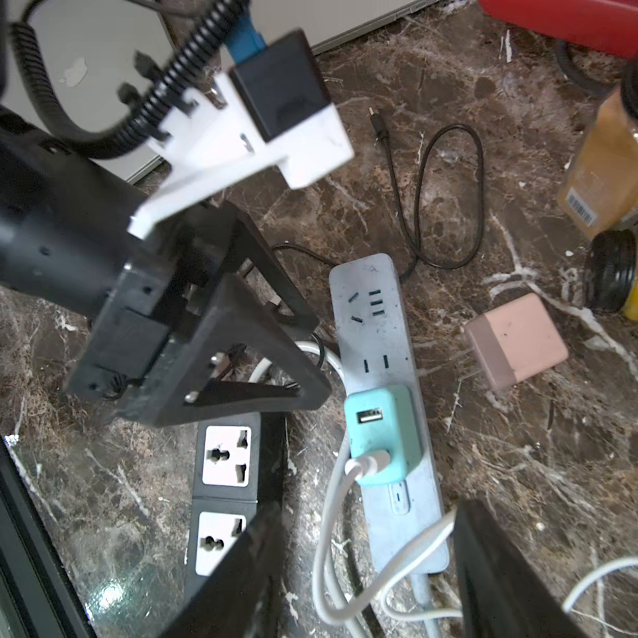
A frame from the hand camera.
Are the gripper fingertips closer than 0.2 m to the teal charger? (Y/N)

Y.

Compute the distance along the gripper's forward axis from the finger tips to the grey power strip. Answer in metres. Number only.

0.142

